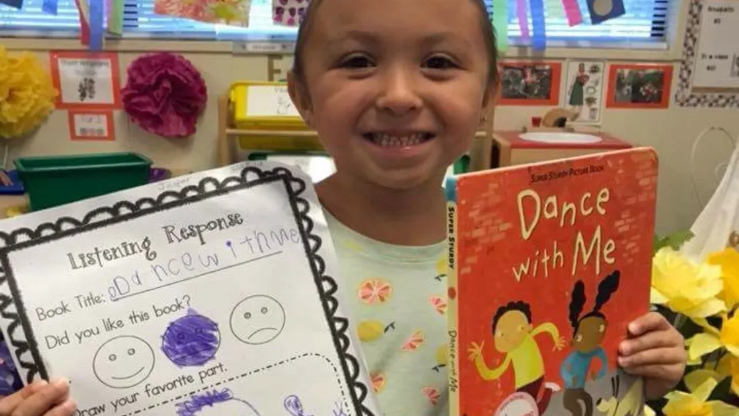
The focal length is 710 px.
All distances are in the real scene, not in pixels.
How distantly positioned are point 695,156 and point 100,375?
6.62 feet

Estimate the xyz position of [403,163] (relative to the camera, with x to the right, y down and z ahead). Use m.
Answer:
(0.03, -0.04, 0.66)

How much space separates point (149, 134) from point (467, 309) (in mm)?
1660

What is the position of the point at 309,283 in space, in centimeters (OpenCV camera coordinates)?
(-5, 7, 62)

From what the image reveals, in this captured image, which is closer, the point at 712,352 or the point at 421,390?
the point at 421,390

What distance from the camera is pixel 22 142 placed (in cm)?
199

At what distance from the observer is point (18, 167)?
143cm

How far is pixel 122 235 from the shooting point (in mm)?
581

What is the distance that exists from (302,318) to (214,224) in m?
0.11

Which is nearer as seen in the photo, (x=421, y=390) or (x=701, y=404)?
(x=421, y=390)

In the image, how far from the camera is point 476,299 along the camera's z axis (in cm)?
54

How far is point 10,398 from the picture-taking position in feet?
1.76

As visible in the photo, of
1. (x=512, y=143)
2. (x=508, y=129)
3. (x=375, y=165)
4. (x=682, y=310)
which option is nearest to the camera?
(x=375, y=165)

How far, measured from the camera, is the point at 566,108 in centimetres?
208

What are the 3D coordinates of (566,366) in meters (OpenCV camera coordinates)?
(0.17, 0.14, 0.62)

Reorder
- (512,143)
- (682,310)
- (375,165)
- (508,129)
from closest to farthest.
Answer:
1. (375,165)
2. (682,310)
3. (512,143)
4. (508,129)

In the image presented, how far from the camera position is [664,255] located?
90 cm

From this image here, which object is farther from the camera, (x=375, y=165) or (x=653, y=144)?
(x=653, y=144)

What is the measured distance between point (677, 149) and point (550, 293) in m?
1.75

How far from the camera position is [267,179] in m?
0.64

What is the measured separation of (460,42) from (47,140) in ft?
5.46

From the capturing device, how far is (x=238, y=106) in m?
1.80

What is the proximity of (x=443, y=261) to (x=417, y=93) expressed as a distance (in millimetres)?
186
